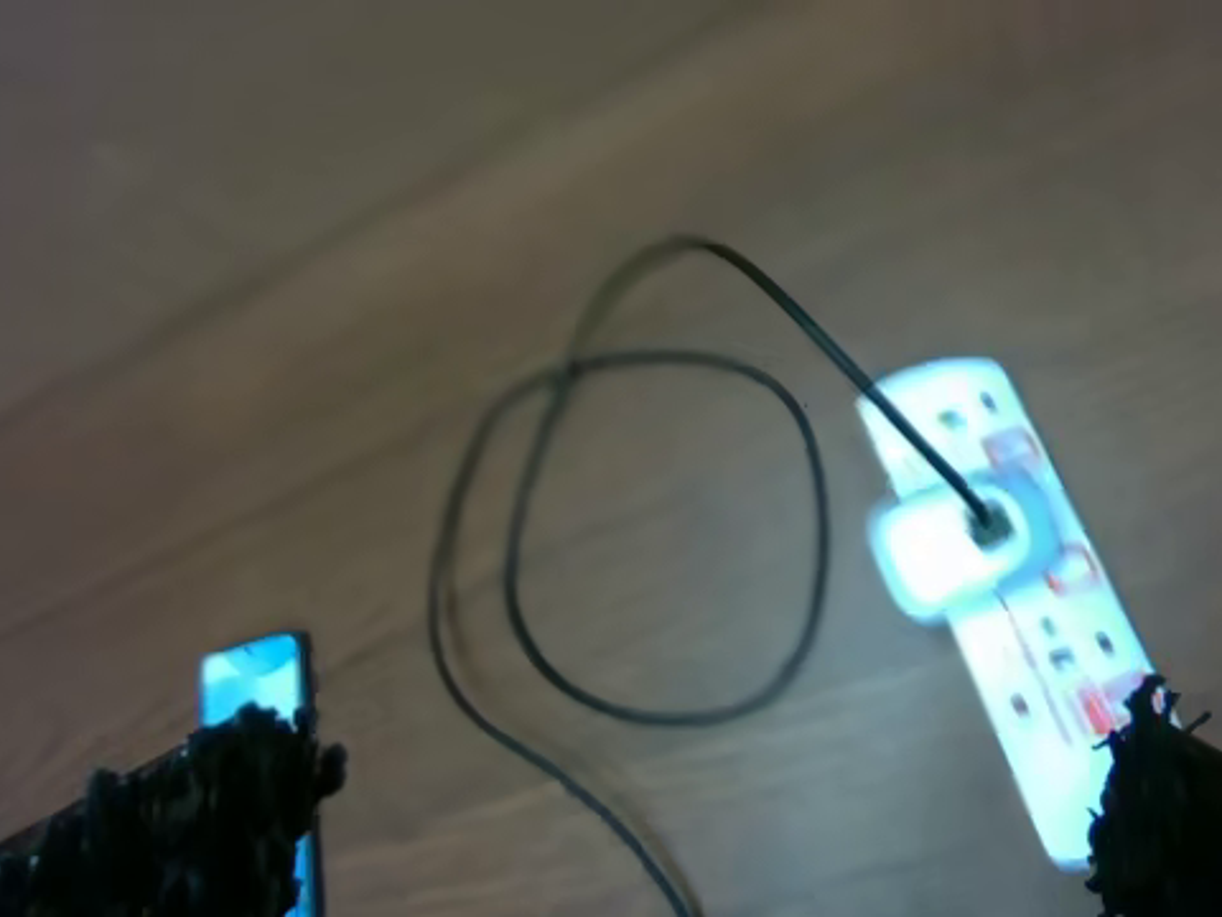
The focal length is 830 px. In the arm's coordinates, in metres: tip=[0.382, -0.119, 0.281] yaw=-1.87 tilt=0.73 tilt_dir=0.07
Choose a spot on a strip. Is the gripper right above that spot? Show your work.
Strip: pixel (1004, 599)
Going straight down, the gripper lands at: (919, 686)
Error right in the image ≈ 0.037 m
Error up in the image ≈ 0.036 m
Image right, in the arm's axes = (cos(yaw), sin(yaw)) = (cos(-1.87), sin(-1.87)) = (-0.295, -0.956)
Image up, in the arm's axes = (-sin(yaw), cos(yaw)) = (0.956, -0.295)
Move = error right × image right + error up × image up = 0.037 × (-0.295, -0.956) + 0.036 × (0.956, -0.295) = (0.024, -0.046) m
New position = tip + move = (0.382, -0.119) + (0.024, -0.046) = (0.406, -0.165) m
Length of the move = √(0.024² + (-0.046)²) = 0.052 m
Lined up (within 0.02 m)? 0.052 ≥ 0.02, so no
